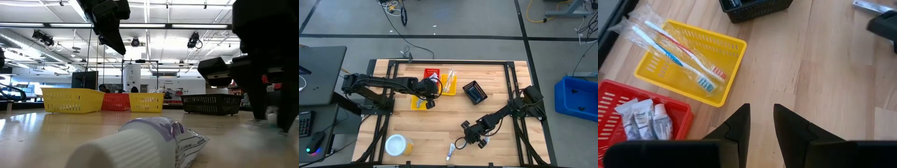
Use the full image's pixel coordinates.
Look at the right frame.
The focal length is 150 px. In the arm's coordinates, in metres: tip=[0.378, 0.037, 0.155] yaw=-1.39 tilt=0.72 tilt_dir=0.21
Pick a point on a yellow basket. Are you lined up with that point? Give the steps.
Yellow basket: pixel (691, 60)
Spot straight below the gripper: (757, 130)
Offset right in the image ≈ -0.113 m
Offset up in the image ≈ 0.113 m
Image right, in the arm's axes = (cos(yaw), sin(yaw)) = (cos(-1.39), sin(-1.39)) = (0.180, -0.984)
Image up, in the arm's axes = (-sin(yaw), cos(yaw)) = (0.984, 0.180)
Move = offset right × image right + offset up × image up = -0.113 × (0.180, -0.984) + 0.113 × (0.984, 0.180) = (0.091, 0.132) m
Goal = tip + move = (0.378, 0.037) + (0.091, 0.132) = (0.469, 0.169) m
Distance to move = √(0.091² + 0.132²) = 0.160 m
Lined up (within 0.02 m)? 0.160 ≥ 0.02, so no
